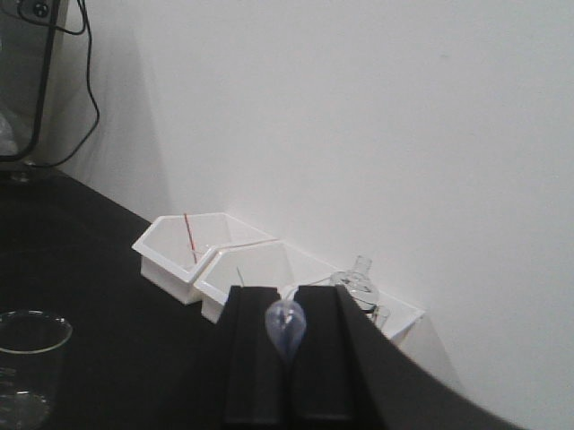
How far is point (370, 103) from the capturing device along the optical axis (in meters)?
0.815

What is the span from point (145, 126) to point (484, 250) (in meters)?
0.843

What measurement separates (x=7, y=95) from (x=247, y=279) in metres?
0.766

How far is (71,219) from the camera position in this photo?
3.325ft

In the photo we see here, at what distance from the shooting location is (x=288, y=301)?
10.8 centimetres

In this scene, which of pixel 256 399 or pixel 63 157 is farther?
pixel 63 157

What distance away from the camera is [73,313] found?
67.7 cm

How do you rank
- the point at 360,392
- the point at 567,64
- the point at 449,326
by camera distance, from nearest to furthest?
the point at 360,392
the point at 567,64
the point at 449,326

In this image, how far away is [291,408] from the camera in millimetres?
81

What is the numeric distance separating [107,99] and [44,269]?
59.6cm

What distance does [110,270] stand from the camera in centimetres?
83.2

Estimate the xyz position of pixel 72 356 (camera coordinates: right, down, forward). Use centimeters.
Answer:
(-28.0, 20.3, 58.5)

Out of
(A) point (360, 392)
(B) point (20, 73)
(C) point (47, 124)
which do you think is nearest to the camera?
(A) point (360, 392)

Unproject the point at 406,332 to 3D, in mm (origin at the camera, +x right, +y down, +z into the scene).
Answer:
(199, 217, 737)

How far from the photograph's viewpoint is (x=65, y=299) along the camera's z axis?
27.71 inches

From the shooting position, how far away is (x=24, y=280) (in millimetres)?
721

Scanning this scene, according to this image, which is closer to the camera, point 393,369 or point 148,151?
point 393,369

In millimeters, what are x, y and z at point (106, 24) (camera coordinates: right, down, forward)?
(-486, -480, 1202)

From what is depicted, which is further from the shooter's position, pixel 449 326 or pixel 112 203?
pixel 112 203

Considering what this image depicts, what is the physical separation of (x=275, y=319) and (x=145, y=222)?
1076 millimetres

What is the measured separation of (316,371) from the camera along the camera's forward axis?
8.9 centimetres

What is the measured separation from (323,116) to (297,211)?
7.87 inches

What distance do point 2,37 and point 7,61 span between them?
5.5 cm
